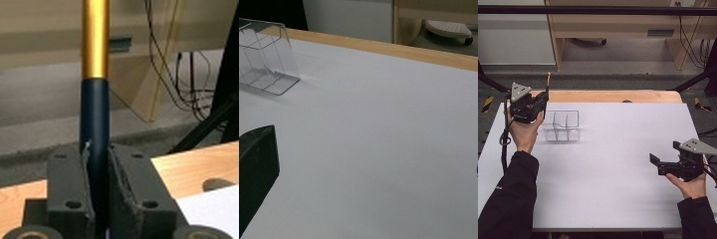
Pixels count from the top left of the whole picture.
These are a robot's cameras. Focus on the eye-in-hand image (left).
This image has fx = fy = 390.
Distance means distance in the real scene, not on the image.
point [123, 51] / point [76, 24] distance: 0.24 m
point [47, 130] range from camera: 1.60 m
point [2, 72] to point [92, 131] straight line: 2.02 m
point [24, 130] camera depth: 1.57 m
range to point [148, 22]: 1.54 m
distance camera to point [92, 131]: 0.09 m
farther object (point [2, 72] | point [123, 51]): point [2, 72]
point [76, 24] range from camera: 1.40 m
